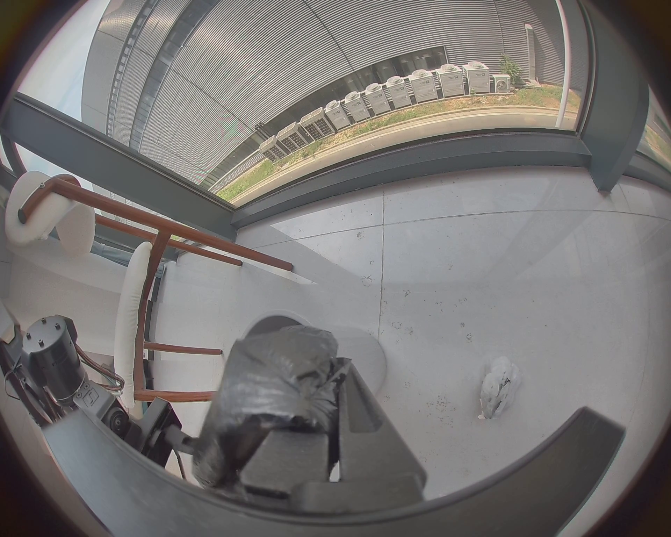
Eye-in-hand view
Need depth of the surface at x=326, y=197 from the camera. Measure in mm. Just the number.
609
At what distance from the camera does the surface at x=266, y=190 appear, in mm? Just the number.
729
In this image, which is closer: the surface at x=232, y=224 or the surface at x=339, y=195?
surface at x=339, y=195
